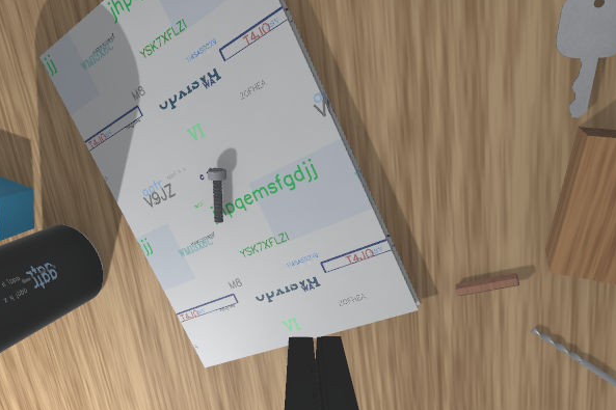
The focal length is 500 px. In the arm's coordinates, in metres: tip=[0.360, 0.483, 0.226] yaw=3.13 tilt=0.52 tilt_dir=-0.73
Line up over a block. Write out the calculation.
Block: pixel (601, 210)
Where the gripper would land: (411, 199)
Offset right in the image ≈ 0.085 m
Offset up in the image ≈ 0.010 m (as if seen from straight overhead; perspective puts the point's pixel below the landing spot)
Image right, in the arm's axes = (cos(yaw), sin(yaw)) = (cos(3.13), sin(3.13)) = (-1.000, 0.012)
Image up, in the arm's axes = (-sin(yaw), cos(yaw)) = (-0.012, -1.000)
Move = offset right × image right + offset up × image up = 0.085 × (-1.000, 0.012) + 0.010 × (-0.012, -1.000) = (-0.085, -0.009) m
Goal = tip + move = (0.360, 0.483) + (-0.085, -0.009) = (0.275, 0.474) m
Distance to move = √((-0.085)² + (-0.009)²) = 0.085 m
Lined up to begin with (within 0.02 m)? 0.085 ≥ 0.02, so no
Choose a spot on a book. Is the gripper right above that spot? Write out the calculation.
Book: pixel (249, 116)
Where the gripper would land: (411, 199)
Offset right in the image ≈ -0.096 m
Offset up in the image ≈ 0.044 m
Image right, in the arm's axes = (cos(yaw), sin(yaw)) = (cos(3.13), sin(3.13)) = (-1.000, 0.012)
Image up, in the arm's axes = (-sin(yaw), cos(yaw)) = (-0.012, -1.000)
Move = offset right × image right + offset up × image up = -0.096 × (-1.000, 0.012) + 0.044 × (-0.012, -1.000) = (0.095, -0.045) m
Goal = tip + move = (0.360, 0.483) + (0.095, -0.045) = (0.455, 0.438) m
Distance to move = √(0.095² + (-0.045)²) = 0.105 m
Lined up (within 0.02 m)? 0.105 ≥ 0.02, so no
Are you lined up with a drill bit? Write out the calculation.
Drill bit: pixel (580, 360)
Where the gripper would land: (411, 199)
Offset right in the image ≈ 0.096 m
Offset up in the image ≈ -0.082 m
Image right, in the arm's axes = (cos(yaw), sin(yaw)) = (cos(3.13), sin(3.13)) = (-1.000, 0.012)
Image up, in the arm's axes = (-sin(yaw), cos(yaw)) = (-0.012, -1.000)
Move = offset right × image right + offset up × image up = 0.096 × (-1.000, 0.012) + (-0.082) × (-0.012, -1.000) = (-0.095, 0.083) m
Goal = tip + move = (0.360, 0.483) + (-0.095, 0.083) = (0.265, 0.566) m
Distance to move = √((-0.095)² + 0.083²) = 0.126 m
Lined up (within 0.02 m)? 0.126 ≥ 0.02, so no
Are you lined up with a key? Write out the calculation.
Key: pixel (593, 34)
Where the gripper would land: (411, 199)
Offset right in the image ≈ 0.072 m
Offset up in the image ≈ 0.082 m
Image right, in the arm's axes = (cos(yaw), sin(yaw)) = (cos(3.13), sin(3.13)) = (-1.000, 0.012)
Image up, in the arm's axes = (-sin(yaw), cos(yaw)) = (-0.012, -1.000)
Move = offset right × image right + offset up × image up = 0.072 × (-1.000, 0.012) + 0.082 × (-0.012, -1.000) = (-0.073, -0.081) m
Goal = tip + move = (0.360, 0.483) + (-0.073, -0.081) = (0.287, 0.402) m
Distance to move = √((-0.073)² + (-0.081)²) = 0.109 m
Lined up (within 0.02 m)? 0.109 ≥ 0.02, so no
